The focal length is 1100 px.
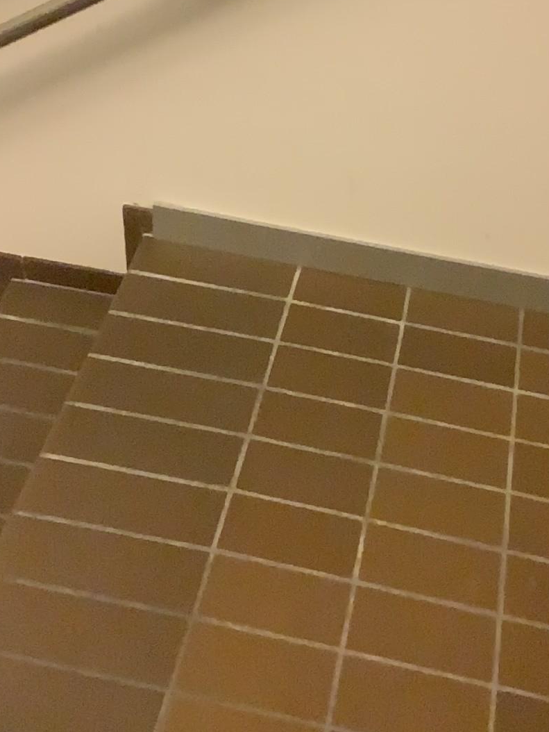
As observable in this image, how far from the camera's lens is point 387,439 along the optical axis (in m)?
1.76

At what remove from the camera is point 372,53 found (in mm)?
1675

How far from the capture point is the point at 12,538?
1619 mm

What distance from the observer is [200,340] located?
6.22 ft

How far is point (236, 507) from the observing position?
1664mm

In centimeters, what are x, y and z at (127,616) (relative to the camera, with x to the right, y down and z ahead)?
(-20, 33, 153)

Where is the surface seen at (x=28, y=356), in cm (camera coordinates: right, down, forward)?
(-46, -2, 208)

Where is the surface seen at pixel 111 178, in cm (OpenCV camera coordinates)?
(-30, -34, 199)

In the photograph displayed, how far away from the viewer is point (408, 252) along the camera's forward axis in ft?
6.39

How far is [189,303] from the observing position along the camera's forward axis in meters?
1.96

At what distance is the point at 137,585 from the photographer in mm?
1570

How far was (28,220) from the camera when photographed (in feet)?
6.95

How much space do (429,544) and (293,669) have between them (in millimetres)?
280
